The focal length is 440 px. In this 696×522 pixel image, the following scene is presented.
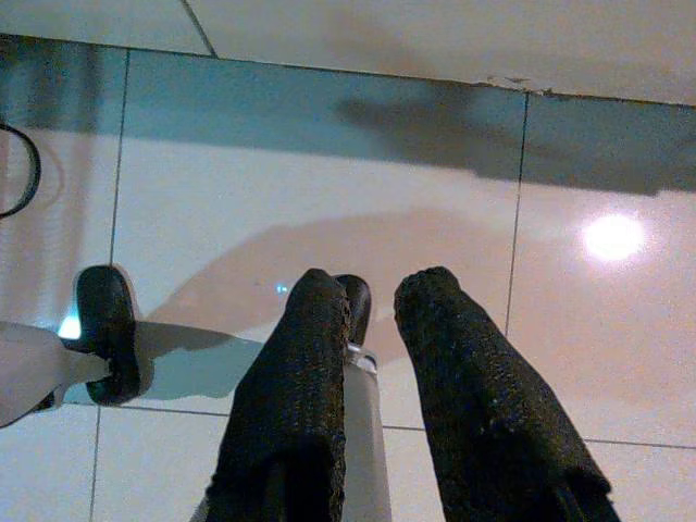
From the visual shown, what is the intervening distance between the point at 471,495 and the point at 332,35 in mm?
510

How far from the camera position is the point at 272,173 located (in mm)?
617

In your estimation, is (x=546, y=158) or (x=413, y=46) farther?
(x=546, y=158)

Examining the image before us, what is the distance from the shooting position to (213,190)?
2.015ft

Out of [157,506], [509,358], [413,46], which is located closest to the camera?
[509,358]

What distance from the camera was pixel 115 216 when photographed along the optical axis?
1.991 feet

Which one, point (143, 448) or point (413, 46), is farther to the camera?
point (143, 448)

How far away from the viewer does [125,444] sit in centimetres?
59.6

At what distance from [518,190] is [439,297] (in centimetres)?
59.5

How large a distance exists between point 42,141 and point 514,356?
2.359ft

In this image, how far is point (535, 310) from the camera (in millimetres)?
616

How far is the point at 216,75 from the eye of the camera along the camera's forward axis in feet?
2.036

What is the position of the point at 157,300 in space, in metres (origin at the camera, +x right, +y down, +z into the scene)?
(-0.261, 0.066, 0.604)

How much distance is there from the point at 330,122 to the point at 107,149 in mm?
314

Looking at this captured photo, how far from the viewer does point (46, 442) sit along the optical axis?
23.34 inches

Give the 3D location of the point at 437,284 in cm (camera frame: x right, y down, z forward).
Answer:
(1.9, 0.7, 9.2)

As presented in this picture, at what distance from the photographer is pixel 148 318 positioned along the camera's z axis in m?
0.602

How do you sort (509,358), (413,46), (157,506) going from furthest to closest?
(157,506) → (413,46) → (509,358)

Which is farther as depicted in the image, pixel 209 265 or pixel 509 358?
pixel 209 265

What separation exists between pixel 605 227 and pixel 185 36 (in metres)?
0.611

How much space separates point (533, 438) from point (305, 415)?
0.031 m

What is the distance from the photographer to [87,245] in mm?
603

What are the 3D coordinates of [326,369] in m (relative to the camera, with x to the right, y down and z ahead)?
(-0.003, 0.018, 0.067)
